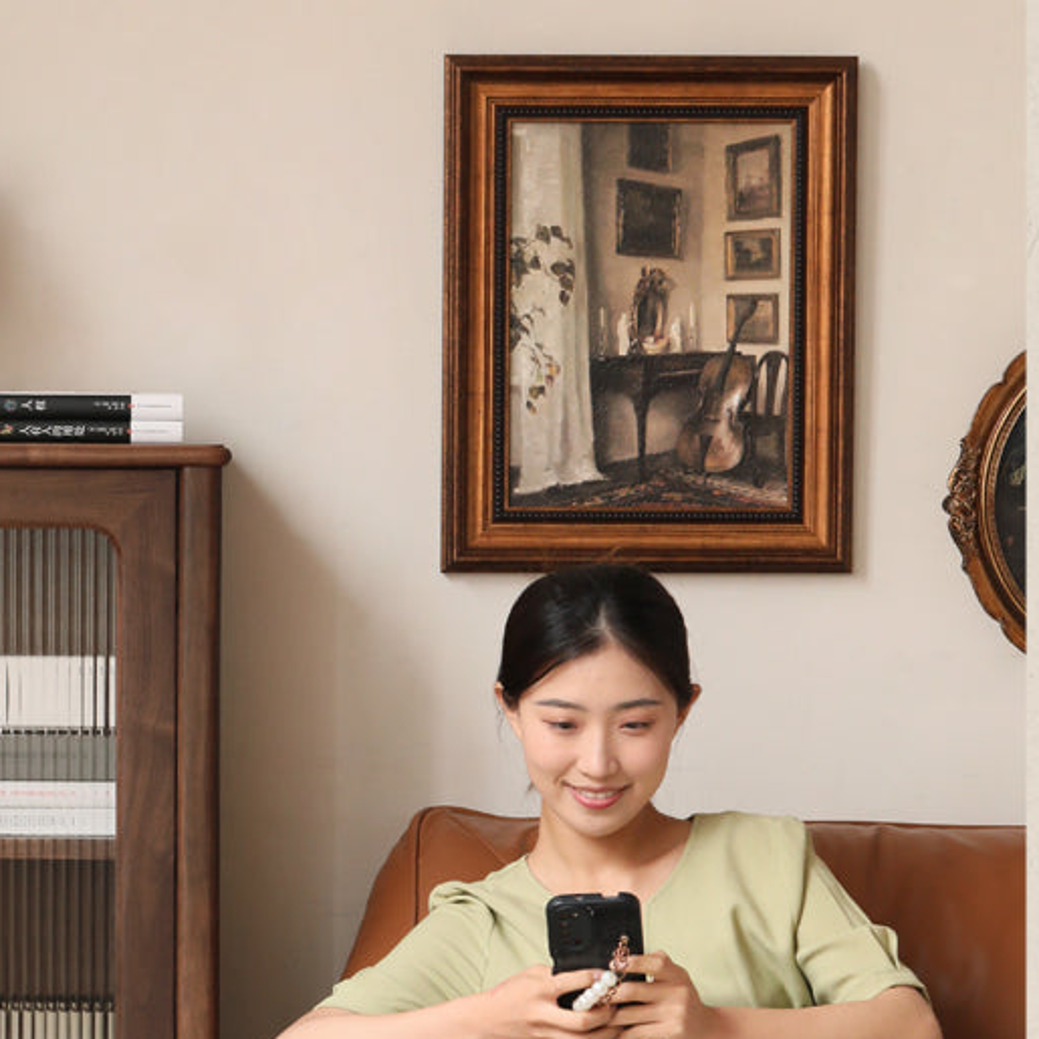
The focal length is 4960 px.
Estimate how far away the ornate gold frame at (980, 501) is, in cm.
467.6
